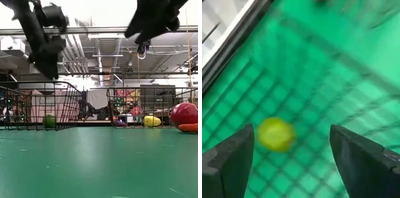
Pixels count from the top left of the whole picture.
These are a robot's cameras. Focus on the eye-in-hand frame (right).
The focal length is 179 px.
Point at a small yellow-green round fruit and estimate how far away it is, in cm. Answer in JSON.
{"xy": [275, 134], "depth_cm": 21.0}
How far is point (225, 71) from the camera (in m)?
0.286
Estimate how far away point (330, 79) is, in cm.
26.0
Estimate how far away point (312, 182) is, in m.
0.236
